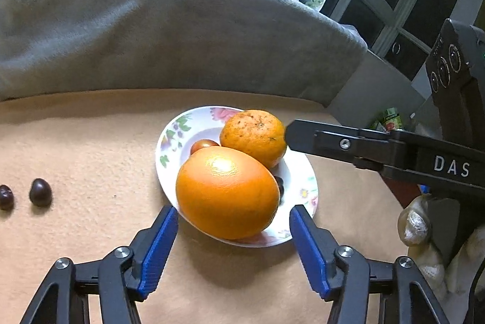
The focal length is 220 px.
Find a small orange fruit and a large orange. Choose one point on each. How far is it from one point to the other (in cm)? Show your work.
Small orange fruit: at (255, 132), depth ≈ 22.3 cm
Large orange: at (227, 194), depth ≈ 13.2 cm
Offset in the image plane ≈ 5.2 cm
Depth offset = 22.3 - 13.2 = 9.1 cm
Total distance = sqrt(offset in the image plane^2 + depth offset^2) = sqrt(5.2^2 + 9.1^2) = 10.5 cm
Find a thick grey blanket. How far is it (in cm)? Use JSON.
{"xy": [118, 16], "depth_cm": 17.6}
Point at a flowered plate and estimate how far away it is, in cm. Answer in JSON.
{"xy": [195, 125], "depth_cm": 25.2}
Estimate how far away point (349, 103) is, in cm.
52.5
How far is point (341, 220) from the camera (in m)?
0.25
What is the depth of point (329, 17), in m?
1.16
